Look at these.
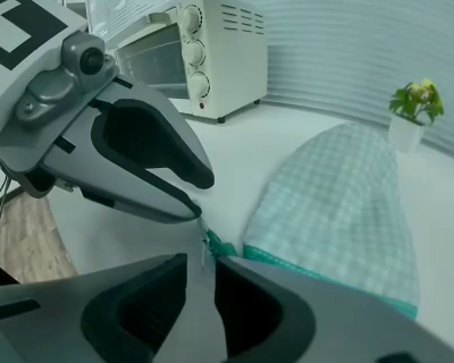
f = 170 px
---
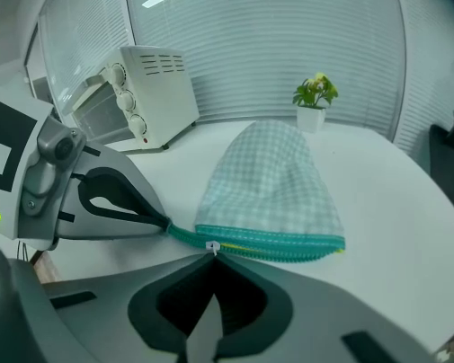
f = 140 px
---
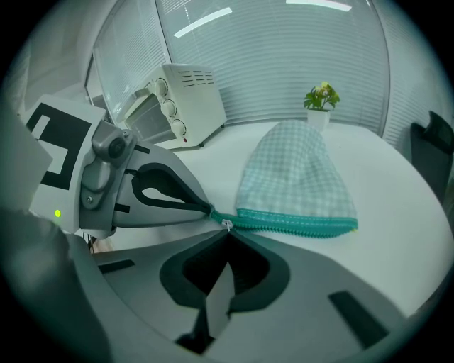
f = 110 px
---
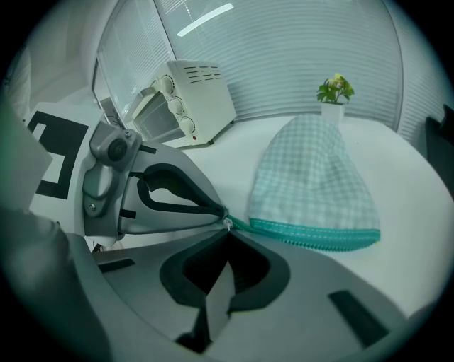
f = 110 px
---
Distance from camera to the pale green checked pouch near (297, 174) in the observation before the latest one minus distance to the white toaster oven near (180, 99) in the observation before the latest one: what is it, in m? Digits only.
-0.097
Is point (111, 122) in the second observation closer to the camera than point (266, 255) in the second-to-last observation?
no
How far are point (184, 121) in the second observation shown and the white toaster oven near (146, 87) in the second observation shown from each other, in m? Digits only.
0.172
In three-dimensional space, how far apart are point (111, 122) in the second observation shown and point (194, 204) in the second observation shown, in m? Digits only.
0.363
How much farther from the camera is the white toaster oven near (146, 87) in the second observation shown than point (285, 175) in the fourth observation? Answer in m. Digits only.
0.115
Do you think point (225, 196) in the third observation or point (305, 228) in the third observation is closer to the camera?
point (305, 228) in the third observation
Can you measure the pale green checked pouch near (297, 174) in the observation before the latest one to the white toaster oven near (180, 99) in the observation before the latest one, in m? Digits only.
0.318
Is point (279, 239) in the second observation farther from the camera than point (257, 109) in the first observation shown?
no
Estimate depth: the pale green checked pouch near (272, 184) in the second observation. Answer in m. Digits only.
0.162
